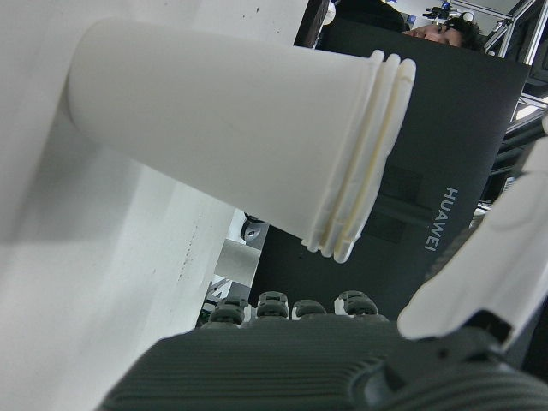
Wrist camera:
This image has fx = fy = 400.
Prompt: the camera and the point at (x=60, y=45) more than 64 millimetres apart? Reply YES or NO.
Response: YES.

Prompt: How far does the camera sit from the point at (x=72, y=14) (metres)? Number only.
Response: 0.140

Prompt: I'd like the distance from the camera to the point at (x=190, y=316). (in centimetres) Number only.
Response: 45.7

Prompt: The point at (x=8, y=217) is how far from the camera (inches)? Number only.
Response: 5.6

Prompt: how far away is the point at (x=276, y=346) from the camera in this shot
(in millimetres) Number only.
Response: 94

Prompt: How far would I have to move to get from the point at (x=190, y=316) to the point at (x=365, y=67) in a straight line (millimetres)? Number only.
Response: 392

